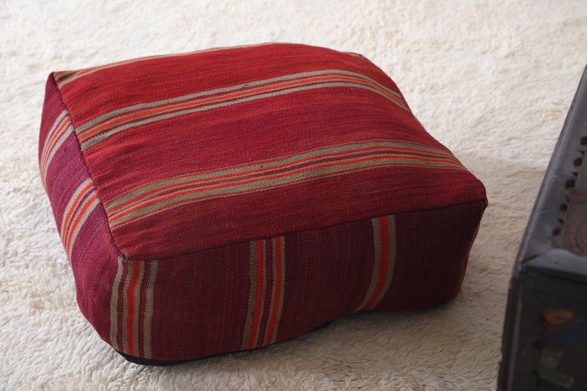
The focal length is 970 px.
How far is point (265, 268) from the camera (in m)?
1.374
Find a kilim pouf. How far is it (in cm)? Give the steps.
Location: (248, 198)
Edge pixels: (46, 187), (483, 209)
Apparent span = sqrt((483 - 46)^2 + (209 - 187)^2) = 438 px
Physical span ≈ 65.0 cm
Depth = focal length * physical span / apparent span = 970 * 65.0 / 438 = 143.9 cm
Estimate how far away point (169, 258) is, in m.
1.333
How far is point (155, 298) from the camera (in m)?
1.359
